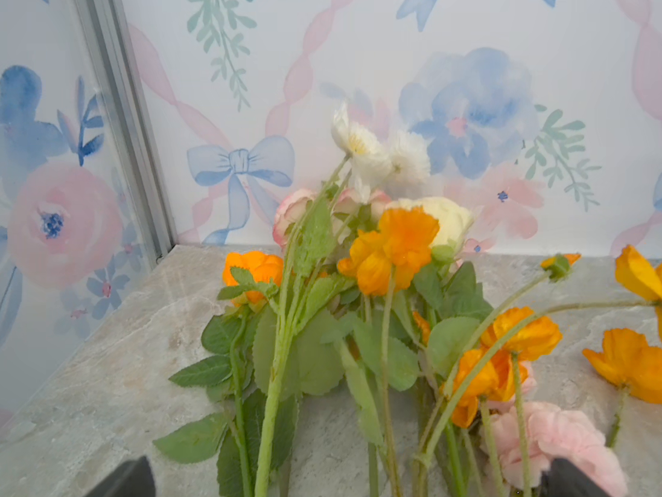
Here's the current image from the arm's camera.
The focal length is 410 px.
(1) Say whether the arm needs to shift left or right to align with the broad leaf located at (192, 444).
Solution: left
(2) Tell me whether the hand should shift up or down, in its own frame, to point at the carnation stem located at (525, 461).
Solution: down
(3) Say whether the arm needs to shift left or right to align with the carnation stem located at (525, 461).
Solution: right
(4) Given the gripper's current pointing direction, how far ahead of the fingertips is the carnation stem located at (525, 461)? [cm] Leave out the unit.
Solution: 8.6
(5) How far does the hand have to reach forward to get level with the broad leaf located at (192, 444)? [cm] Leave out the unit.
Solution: 13.8
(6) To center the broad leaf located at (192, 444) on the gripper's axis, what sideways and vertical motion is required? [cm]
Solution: 10.5 to the left, then 15.5 down
